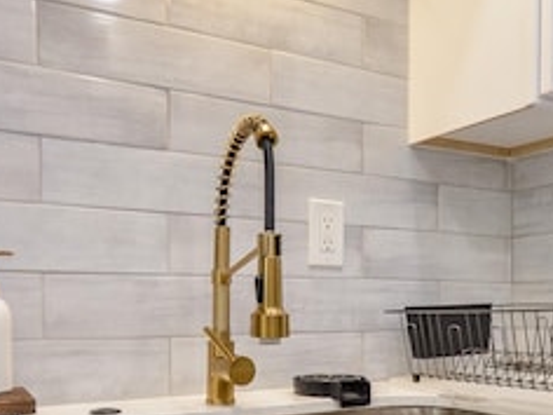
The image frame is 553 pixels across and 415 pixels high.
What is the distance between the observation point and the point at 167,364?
104cm

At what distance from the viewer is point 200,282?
1.08 metres

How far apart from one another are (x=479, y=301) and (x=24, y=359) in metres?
1.00

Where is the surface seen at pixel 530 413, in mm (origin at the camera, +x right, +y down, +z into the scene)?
(380, 312, 910)

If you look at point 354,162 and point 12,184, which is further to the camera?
point 354,162

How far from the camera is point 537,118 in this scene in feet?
4.07

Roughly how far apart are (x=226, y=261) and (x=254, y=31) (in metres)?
0.45

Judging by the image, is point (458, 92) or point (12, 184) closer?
point (12, 184)

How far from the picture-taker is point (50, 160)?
0.99 metres

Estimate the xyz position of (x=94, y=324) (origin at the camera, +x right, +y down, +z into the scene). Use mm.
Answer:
(-291, 192, 983)

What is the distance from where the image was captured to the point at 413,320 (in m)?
1.29

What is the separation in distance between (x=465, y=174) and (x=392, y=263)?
307 millimetres

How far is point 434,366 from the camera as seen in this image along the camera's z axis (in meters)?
1.29

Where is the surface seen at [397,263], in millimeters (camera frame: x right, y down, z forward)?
(255, 127, 1327)

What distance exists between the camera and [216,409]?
93cm

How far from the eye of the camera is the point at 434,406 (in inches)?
41.6

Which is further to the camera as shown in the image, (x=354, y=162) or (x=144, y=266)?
(x=354, y=162)

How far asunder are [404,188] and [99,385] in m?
0.75

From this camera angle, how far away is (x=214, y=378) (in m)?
0.97

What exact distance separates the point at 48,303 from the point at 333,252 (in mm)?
552

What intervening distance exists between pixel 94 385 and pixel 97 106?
1.47 feet
